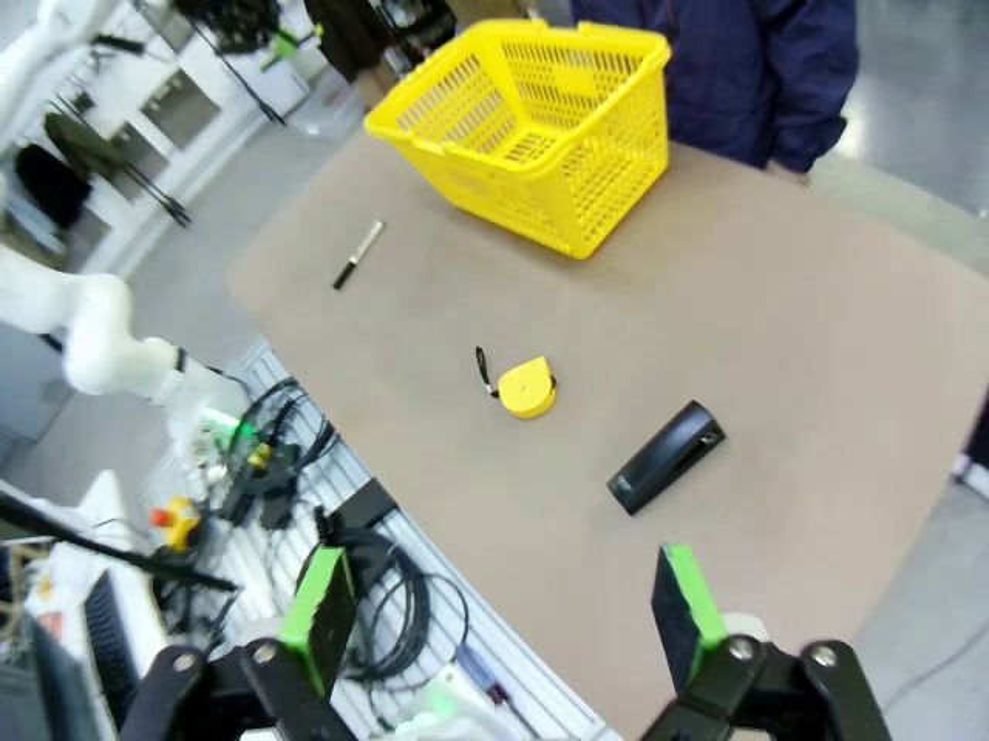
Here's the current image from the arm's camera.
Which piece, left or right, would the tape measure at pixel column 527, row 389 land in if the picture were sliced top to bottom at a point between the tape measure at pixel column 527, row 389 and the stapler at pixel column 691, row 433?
Left.
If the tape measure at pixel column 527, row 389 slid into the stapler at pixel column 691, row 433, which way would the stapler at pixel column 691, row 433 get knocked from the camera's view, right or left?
Right.
